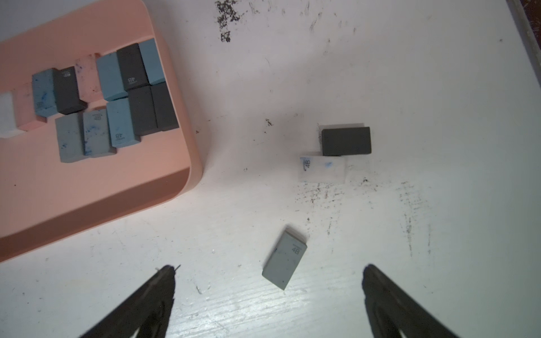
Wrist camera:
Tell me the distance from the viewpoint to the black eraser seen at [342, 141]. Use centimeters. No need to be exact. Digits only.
19
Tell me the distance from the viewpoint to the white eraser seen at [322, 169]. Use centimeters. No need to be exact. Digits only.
18
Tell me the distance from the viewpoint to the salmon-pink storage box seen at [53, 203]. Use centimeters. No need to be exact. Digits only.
21
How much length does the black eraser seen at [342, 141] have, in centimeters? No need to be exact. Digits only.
5
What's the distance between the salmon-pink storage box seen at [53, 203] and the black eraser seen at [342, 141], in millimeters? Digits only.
312
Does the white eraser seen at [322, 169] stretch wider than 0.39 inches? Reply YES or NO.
YES
